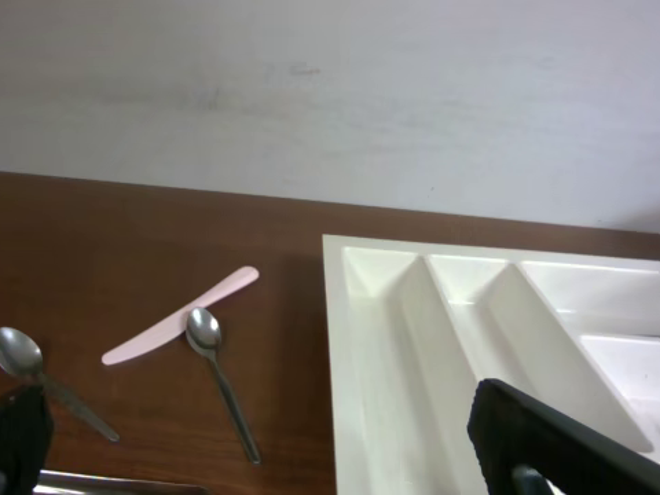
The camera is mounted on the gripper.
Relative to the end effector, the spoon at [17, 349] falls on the left.
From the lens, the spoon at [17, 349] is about thirty-two centimetres away.
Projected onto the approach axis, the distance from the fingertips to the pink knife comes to twenty-three centimetres.
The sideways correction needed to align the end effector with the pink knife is nine centimetres left.
